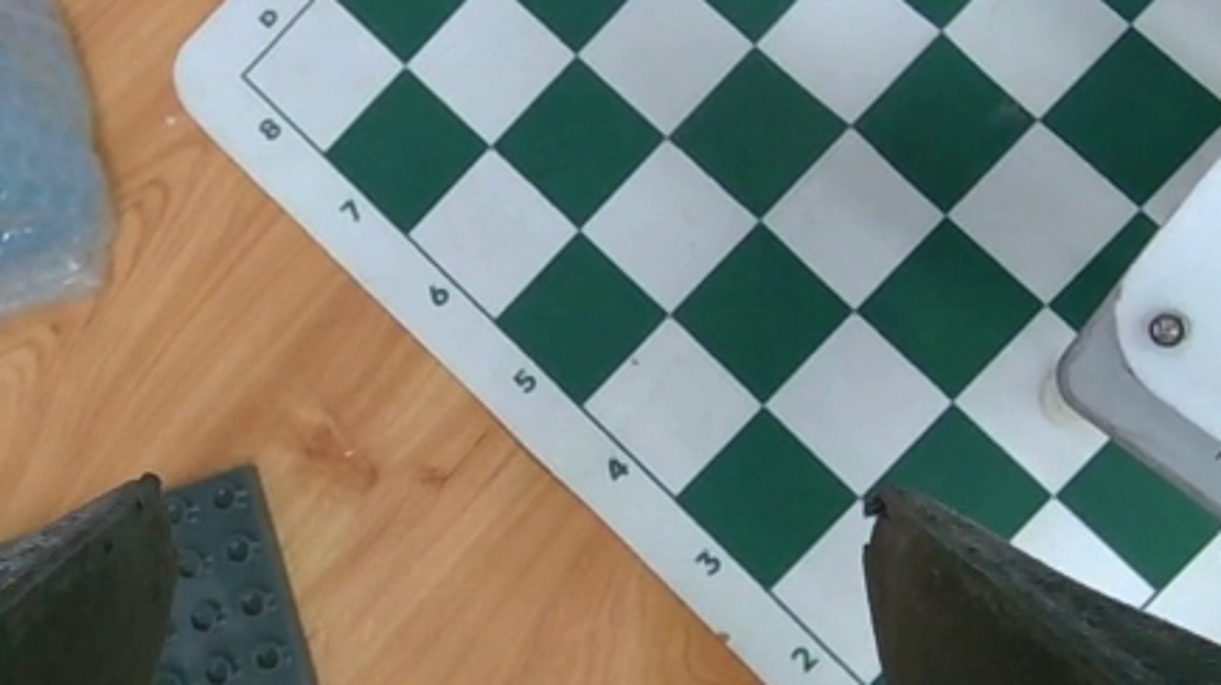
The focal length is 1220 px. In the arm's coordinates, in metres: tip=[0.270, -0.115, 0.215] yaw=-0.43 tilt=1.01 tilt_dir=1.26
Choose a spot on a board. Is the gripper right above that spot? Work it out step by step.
Board: at (734, 71)
Spot straight below the gripper: (650, 503)
Error right in the image ~ 0.024 m
Error up in the image ~ 0.125 m
Image right, in the arm's axes = (cos(yaw), sin(yaw)) = (cos(-0.43), sin(-0.43)) = (0.909, -0.417)
Image up, in the arm's axes = (-sin(yaw), cos(yaw)) = (0.417, 0.909)
Move = error right * image right + error up * image up = 0.024 * (0.909, -0.417) + 0.125 * (0.417, 0.909) = (0.074, 0.104) m
Target = tip + move = (0.270, -0.115) + (0.074, 0.104) = (0.344, -0.011) m
Distance to move = sqrt(0.074**2 + 0.104**2) = 0.128 m
Lined up (within 0.02 m)? 0.128 >= 0.02, so no
